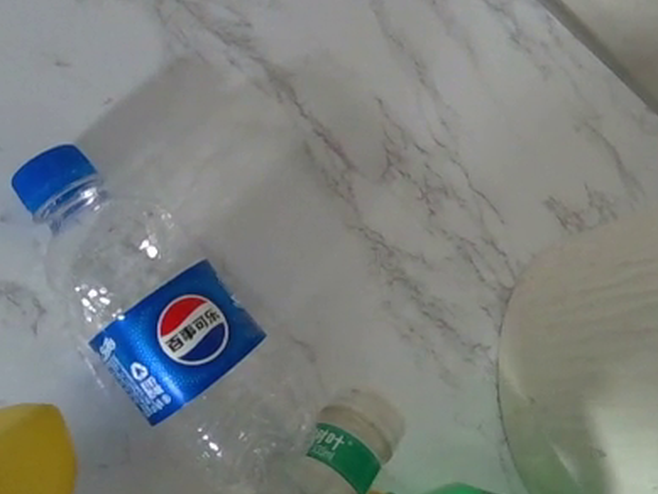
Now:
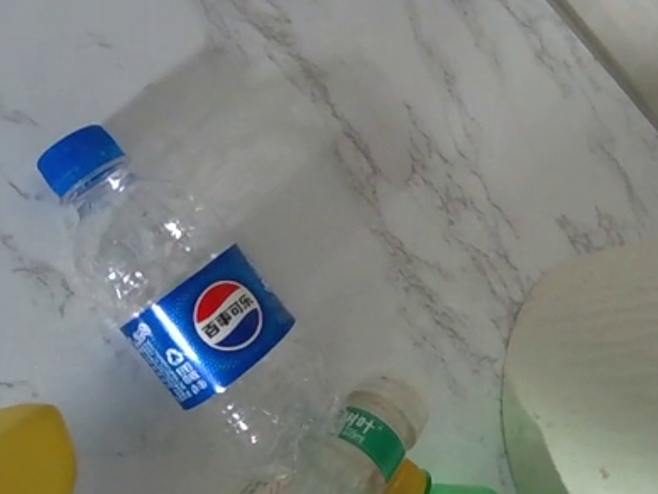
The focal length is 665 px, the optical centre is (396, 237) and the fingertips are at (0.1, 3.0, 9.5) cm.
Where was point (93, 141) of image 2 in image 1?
[65, 159]
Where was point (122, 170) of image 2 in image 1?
[94, 187]
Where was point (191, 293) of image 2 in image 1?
[155, 308]
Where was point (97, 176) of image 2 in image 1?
[67, 193]
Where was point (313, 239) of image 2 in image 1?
[288, 243]
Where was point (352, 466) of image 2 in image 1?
[322, 484]
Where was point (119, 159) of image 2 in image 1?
[90, 177]
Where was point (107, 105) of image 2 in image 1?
[73, 123]
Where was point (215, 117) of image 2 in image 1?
[182, 127]
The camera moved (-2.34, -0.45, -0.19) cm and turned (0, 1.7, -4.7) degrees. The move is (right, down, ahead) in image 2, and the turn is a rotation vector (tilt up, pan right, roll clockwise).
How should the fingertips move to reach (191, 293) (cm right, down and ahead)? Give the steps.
In image 1: (155, 308)
Lens distortion: small
With the camera's turn undone = (155, 308) rotated by (0, -1.7, 4.7) degrees = (127, 288)
Disparity in x = 127 - 191 = -64 px
Pixels from centre = 127 - 396 = -269 px
Depth = (focal length * move right - pixels from centre * move ahead) / disparity = (665 * (-2.34) - (-269) * (-0.19)) / (-64) = (-1556.1 - 51.11) / (-64) = -1607.21 / (-64) = 25.1 cm
Right of the camera = (x - centre x) * depth / focal length = (191 - 396) * 25.1 / 665 = -7.7 cm
Down from the camera = (y - centre y) * depth / focal length = (293 - 237) * 25.1 / 665 = 2.1 cm
From the fingertips = (right, down, depth) - fingertips = (-7.7, 2.1, 25.1) - (0.1, 3.0, 9.5) = (-7.8, -0.9, 15.6) cm
Between the fingers? no
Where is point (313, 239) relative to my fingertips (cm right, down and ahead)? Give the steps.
In image 1: (288, 243)
Lens distortion: small
With the camera's turn undone = (288, 243) rotated by (0, -1.7, 4.7) degrees = (268, 233)
Disparity in x = 268 - 313 = -45 px
Pixels from centre = 268 - 396 = -128 px
Depth = (focal length * move right - pixels from centre * move ahead) / disparity = (665 * (-2.34) - (-128) * (-0.19)) / (-45) = (-1556.1 - 24.32) / (-45) = -1580.42 / (-45) = 35.1 cm
Right of the camera = (x - centre x) * depth / focal length = (313 - 396) * 35.1 / 665 = -4.4 cm
Down from the camera = (y - centre y) * depth / focal length = (239 - 237) * 35.1 / 665 = 0.1 cm
From the fingertips = (right, down, depth) - fingertips = (-4.4, 0.1, 35.1) - (0.1, 3.0, 9.5) = (-4.5, -2.9, 25.6) cm
Between the fingers? no
